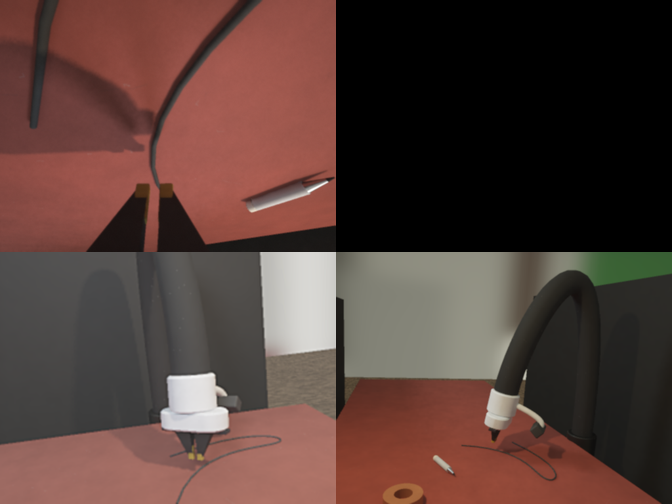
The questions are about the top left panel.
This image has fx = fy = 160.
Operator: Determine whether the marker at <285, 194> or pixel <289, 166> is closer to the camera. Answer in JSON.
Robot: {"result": "pixel <289, 166>"}
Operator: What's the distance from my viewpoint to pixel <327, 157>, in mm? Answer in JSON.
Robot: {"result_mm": 135}
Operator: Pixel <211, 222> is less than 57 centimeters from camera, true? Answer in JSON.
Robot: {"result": true}
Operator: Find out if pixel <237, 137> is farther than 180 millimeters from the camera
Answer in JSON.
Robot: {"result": false}
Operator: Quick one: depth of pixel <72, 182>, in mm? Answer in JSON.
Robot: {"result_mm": 152}
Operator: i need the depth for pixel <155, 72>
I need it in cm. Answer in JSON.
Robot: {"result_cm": 7.6}
